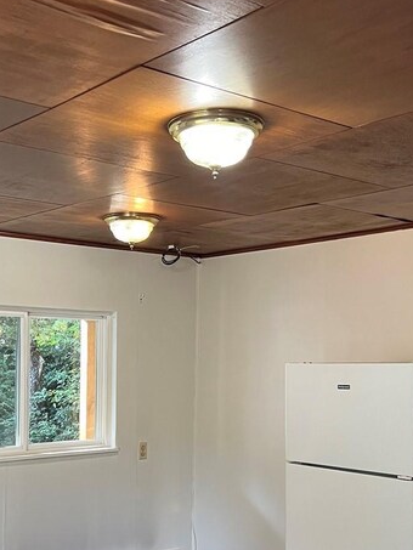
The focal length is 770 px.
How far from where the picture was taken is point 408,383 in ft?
10.8

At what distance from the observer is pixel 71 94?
2.14 meters

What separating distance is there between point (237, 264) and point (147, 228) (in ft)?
4.47

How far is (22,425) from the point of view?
4586 millimetres

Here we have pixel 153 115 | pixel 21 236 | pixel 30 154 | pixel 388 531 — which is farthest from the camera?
pixel 21 236

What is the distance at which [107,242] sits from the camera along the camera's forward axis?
4.91 meters

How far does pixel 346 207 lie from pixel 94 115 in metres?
1.74

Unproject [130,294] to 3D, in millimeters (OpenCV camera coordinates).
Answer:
(-506, 132, 5137)

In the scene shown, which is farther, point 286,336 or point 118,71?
point 286,336

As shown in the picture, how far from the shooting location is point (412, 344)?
4211mm

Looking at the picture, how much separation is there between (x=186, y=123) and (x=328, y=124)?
43 centimetres

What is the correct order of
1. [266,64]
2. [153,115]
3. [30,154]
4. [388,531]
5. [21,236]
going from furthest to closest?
[21,236], [388,531], [30,154], [153,115], [266,64]

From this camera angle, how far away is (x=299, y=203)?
12.0ft

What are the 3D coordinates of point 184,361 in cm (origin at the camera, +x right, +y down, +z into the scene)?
(-16, 61, 543)

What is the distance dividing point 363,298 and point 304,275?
1.55 ft

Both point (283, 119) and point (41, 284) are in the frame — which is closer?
point (283, 119)

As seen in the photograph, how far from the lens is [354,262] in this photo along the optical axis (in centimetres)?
455

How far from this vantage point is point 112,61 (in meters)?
1.92

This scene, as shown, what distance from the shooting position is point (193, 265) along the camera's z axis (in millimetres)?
5510

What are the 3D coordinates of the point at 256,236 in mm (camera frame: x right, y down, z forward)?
(295, -222, 4643)

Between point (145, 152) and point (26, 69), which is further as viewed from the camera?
point (145, 152)

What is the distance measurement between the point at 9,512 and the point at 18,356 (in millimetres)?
943

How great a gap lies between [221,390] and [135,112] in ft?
10.7
